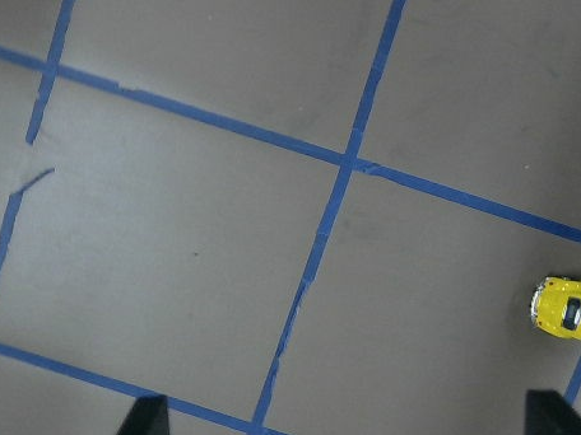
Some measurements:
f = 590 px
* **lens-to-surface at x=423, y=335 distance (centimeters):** 49
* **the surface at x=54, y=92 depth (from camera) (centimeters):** 47
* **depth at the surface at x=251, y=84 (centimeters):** 46
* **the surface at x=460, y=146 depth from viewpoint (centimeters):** 46
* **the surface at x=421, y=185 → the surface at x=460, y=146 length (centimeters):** 4
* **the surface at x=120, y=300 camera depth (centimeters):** 50
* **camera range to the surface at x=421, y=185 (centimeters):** 47
